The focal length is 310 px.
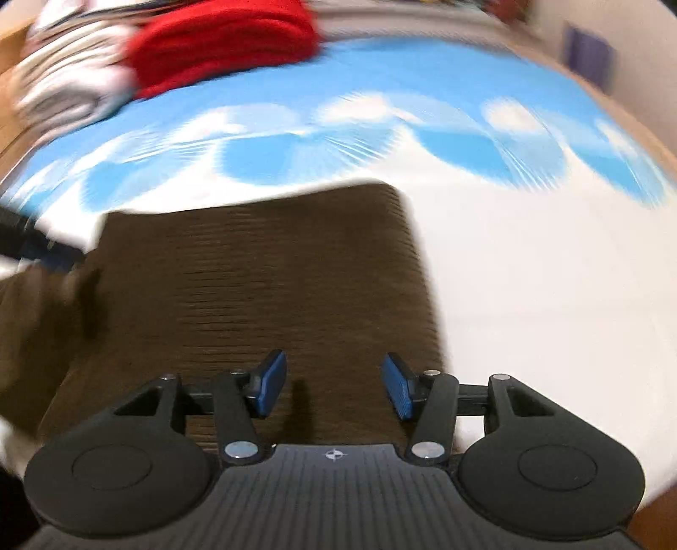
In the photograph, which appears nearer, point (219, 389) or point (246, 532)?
point (246, 532)

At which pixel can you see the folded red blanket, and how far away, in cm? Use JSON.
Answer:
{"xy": [225, 42], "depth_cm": 64.5}

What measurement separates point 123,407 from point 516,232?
38.2 centimetres

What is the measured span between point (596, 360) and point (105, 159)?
900mm

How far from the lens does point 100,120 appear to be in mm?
735

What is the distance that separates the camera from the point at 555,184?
1.237ft

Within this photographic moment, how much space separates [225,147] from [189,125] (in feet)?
0.600

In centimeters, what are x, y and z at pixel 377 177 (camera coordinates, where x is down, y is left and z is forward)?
(-13.8, -5.4, 38.8)

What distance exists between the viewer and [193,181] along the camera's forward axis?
0.422 m

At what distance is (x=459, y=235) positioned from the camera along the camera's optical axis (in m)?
0.322

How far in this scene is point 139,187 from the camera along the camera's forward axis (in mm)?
433

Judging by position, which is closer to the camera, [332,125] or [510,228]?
[510,228]

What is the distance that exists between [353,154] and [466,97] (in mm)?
362

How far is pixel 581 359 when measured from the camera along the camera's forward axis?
0.226 m

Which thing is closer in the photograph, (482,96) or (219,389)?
(219,389)

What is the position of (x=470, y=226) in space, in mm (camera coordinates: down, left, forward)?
(-66, -153, 330)

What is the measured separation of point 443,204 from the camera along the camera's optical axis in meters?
0.352

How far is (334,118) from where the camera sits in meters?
0.505
